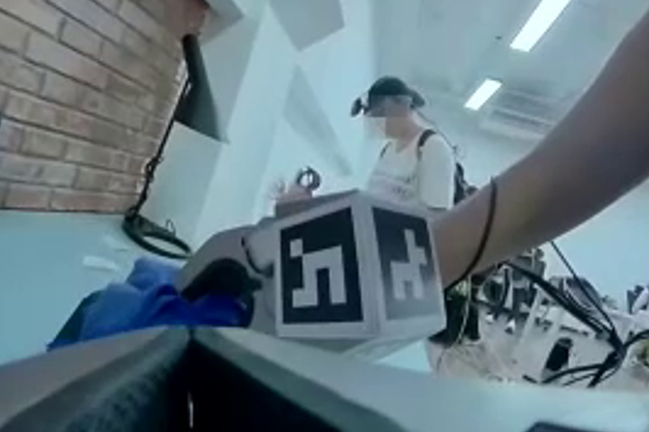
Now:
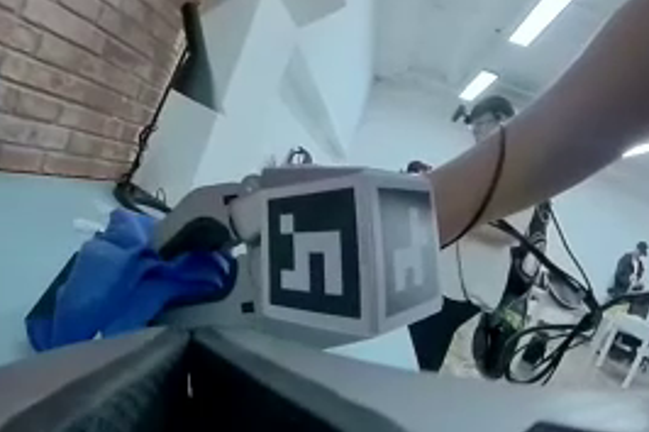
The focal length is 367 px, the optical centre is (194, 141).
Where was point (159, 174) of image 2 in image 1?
[167, 205]
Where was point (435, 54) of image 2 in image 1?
[437, 66]
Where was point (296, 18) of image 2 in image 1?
[296, 41]
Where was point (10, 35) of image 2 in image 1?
[14, 76]
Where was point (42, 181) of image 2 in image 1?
[50, 218]
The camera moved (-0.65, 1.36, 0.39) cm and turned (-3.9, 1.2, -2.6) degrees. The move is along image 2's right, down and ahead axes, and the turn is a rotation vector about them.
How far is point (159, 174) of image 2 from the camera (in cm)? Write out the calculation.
Match in image 1: (167, 205)
Lens distortion: small
With the camera's turn undone = (167, 205) rotated by (3.9, -1.2, 2.6) degrees = (157, 178)
Disparity in y = 178 - 174 = 4 px, too small to triangulate
Estimated depth: about 103.4 cm
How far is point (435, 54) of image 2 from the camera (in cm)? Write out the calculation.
Match in image 1: (437, 66)
Lens distortion: too large to triangulate
Estimated depth: about 487.9 cm
